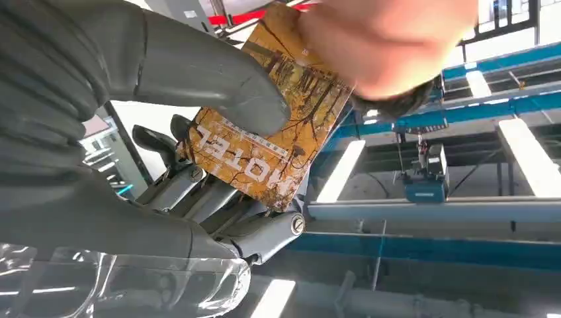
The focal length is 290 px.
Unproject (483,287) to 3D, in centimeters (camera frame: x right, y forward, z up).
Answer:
(126.5, 177.0, -78.6)

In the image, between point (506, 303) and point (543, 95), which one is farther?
point (543, 95)

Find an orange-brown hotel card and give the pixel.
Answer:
(264,152)

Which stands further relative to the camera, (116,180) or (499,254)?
(116,180)

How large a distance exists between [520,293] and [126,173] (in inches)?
153.65

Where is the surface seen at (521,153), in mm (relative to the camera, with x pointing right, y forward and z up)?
(2041, 2399, 69)

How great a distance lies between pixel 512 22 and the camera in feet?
15.26

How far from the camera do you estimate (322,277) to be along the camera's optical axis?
223.1 centimetres

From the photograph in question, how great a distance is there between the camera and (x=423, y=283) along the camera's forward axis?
1938 millimetres

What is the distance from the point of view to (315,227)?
2.62 meters

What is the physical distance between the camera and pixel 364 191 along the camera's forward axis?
115.66 inches

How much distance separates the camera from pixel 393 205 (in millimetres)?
2246

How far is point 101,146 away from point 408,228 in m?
3.56

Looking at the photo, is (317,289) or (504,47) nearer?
(317,289)

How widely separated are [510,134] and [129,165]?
4.11 metres

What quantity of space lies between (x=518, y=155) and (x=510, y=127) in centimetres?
52.8

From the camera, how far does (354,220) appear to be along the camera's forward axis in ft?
8.15

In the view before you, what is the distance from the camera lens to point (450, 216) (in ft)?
6.85
